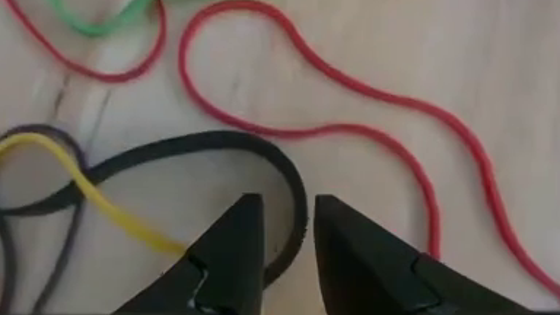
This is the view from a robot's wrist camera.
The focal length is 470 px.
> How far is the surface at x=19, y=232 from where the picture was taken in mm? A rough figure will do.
122mm.
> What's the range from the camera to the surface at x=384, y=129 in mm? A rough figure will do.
138mm.
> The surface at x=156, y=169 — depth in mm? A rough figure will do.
128mm.
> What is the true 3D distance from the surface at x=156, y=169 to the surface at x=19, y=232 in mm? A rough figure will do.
39mm.
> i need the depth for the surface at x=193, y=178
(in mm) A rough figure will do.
129mm.
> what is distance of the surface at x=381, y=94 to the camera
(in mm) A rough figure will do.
138mm.
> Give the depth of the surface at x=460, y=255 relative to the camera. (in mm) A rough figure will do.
135mm.
